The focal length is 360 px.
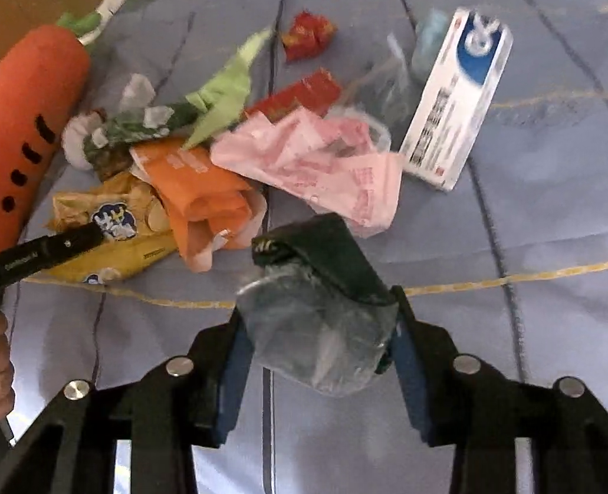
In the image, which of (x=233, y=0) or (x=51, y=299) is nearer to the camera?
(x=51, y=299)

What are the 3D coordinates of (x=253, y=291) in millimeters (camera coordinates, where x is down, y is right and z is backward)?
(13, -15, -106)

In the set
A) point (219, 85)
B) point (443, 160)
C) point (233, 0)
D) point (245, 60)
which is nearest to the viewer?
point (443, 160)

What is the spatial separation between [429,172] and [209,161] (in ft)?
0.534

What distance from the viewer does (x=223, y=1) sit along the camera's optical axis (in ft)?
1.514

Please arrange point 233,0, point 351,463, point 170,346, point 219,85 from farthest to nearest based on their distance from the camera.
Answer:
point 233,0 > point 219,85 > point 170,346 > point 351,463

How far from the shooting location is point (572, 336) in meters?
0.184

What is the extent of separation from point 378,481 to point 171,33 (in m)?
0.597

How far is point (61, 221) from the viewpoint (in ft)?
0.792

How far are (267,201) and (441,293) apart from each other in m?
0.150

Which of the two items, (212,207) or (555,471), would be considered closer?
(555,471)

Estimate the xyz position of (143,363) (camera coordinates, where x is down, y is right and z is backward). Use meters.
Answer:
(0.094, -0.127, -0.258)

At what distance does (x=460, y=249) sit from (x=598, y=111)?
20.0cm

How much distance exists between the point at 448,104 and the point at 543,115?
10.6 centimetres

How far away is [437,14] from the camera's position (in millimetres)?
243

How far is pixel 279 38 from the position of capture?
1.236 feet

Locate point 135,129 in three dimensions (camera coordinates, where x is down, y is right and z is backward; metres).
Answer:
(-0.101, -0.153, -0.288)

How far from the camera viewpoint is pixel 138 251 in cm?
26.8

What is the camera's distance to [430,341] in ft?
0.286

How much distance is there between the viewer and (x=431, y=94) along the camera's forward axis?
0.765ft

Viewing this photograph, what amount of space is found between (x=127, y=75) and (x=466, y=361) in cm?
54.4

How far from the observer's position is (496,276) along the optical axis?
0.710 feet

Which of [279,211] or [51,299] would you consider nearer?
[279,211]
